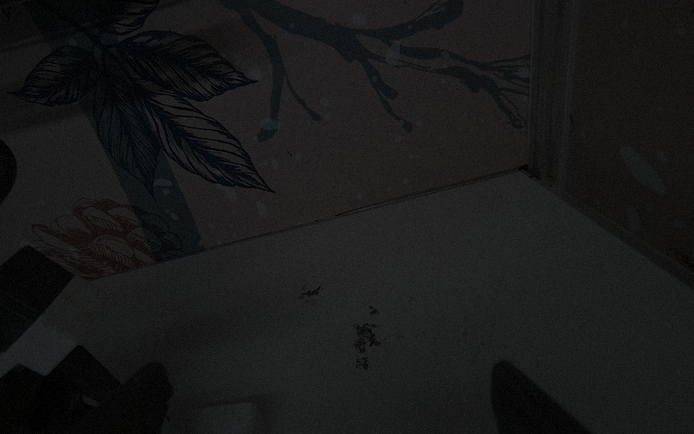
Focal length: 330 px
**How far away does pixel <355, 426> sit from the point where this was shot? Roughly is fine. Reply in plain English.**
Its depth is about 261 millimetres.

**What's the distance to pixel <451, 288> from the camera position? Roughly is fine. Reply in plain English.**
Roughly 351 millimetres from the viewpoint.

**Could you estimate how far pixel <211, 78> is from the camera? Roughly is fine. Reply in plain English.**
Depth: 439 millimetres.

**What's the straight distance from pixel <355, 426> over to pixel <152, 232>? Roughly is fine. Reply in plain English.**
Straight line: 444 millimetres.

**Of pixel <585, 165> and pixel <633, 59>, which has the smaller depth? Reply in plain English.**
Pixel <633, 59>, it seems.

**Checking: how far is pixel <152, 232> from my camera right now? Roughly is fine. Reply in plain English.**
Close to 530 millimetres.

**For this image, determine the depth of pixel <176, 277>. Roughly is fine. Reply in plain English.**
The depth is 465 millimetres.

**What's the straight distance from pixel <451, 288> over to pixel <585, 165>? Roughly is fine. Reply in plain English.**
About 290 millimetres apart.

